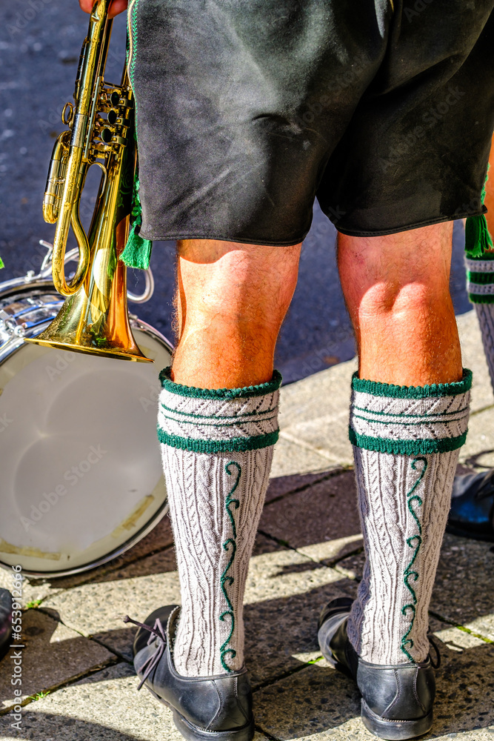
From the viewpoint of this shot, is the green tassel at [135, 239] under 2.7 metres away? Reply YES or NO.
YES

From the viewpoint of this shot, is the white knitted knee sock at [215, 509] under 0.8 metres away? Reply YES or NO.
NO

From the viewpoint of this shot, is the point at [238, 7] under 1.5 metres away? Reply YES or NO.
YES

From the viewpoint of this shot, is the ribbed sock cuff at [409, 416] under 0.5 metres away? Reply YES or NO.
NO

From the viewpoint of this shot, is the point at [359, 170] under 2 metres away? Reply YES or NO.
YES

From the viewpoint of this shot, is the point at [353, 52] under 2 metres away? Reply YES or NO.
YES

